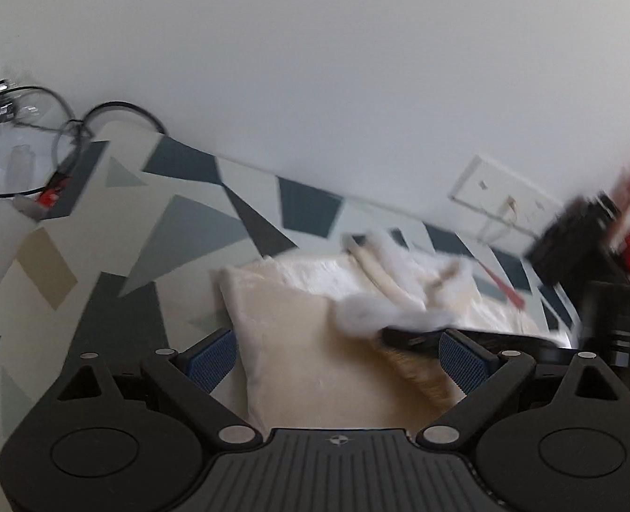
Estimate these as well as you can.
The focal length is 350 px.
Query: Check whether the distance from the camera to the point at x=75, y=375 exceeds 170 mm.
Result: nope
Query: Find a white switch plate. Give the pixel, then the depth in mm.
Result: x=501, y=195, 586 mm
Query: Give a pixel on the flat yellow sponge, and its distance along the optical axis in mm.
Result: not in frame
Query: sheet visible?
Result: yep
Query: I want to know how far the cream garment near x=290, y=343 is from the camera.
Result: 296 mm
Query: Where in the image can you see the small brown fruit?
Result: no small brown fruit in view
